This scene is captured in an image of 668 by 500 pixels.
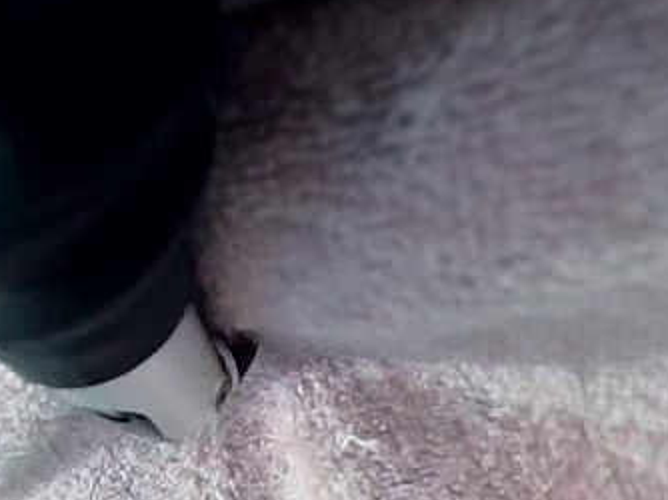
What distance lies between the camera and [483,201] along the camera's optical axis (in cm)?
9.7

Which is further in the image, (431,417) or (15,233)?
(431,417)

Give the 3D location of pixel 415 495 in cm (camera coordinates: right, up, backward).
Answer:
(1.2, -3.6, -8.8)

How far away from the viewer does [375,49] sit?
0.312 feet

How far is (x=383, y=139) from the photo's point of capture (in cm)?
9.8

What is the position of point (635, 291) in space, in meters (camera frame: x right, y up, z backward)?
(0.045, -0.007, -0.098)

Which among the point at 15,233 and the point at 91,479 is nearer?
the point at 15,233

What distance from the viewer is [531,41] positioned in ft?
0.293

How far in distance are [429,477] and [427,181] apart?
0.146 feet

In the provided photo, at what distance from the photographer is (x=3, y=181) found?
0.058m

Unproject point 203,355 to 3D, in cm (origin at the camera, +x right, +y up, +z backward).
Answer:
(-1.9, -1.5, -8.6)

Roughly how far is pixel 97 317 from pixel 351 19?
57 millimetres

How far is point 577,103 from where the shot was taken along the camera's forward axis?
0.300 ft

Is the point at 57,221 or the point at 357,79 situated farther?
the point at 357,79

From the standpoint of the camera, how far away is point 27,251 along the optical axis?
66 mm

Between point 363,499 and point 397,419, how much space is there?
0.042ft

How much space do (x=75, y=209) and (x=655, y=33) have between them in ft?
0.248

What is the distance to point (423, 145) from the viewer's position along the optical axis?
9.7cm

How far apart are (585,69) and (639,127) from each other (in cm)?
1.1

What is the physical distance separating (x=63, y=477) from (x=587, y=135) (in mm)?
96

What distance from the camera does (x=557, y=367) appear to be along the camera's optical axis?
10.0cm
